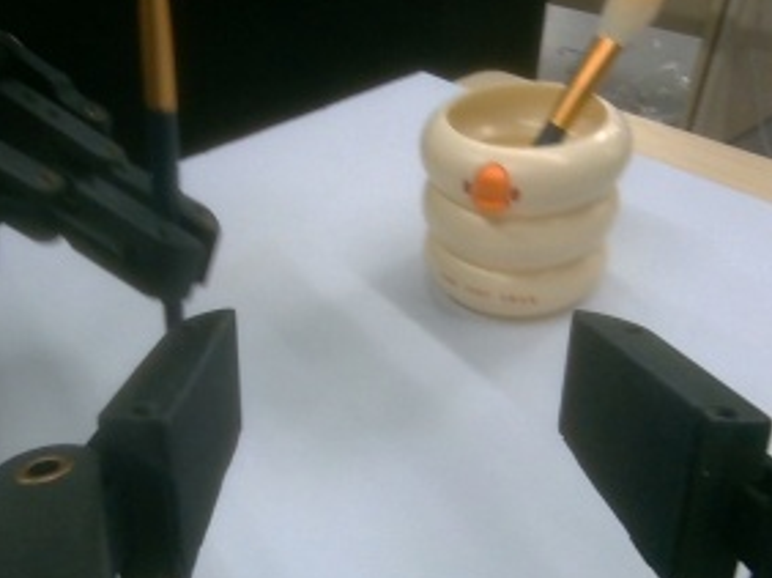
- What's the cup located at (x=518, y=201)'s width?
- 9.6 cm, roughly.
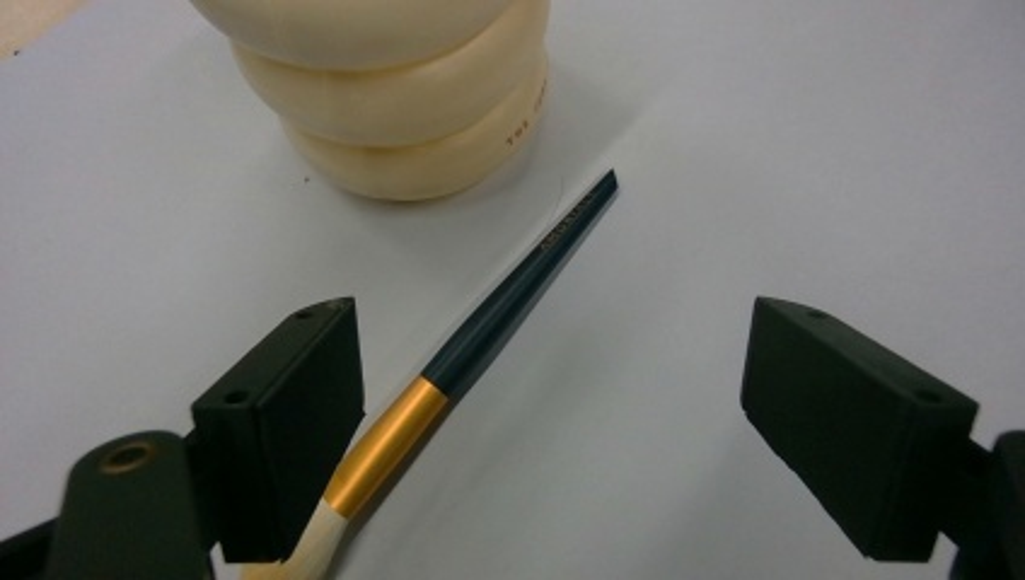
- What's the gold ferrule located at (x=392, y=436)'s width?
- 1.3 cm, roughly.
